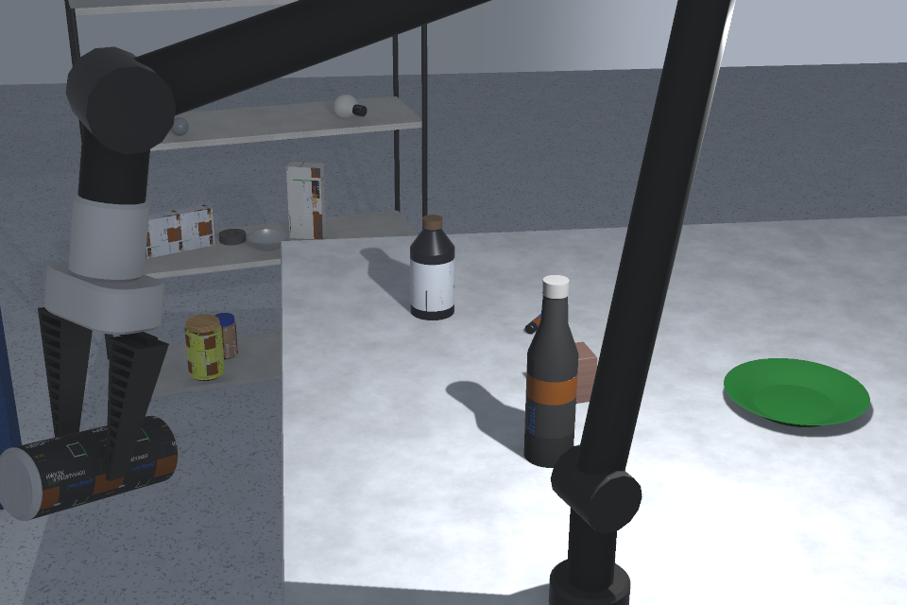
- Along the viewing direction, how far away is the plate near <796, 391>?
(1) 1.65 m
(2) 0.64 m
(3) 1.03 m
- (1)
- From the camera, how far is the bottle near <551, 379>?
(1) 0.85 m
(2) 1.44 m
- (2)
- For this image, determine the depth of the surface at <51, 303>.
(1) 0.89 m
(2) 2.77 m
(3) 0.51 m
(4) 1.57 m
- (1)
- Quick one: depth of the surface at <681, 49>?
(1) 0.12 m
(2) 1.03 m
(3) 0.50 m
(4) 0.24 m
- (2)
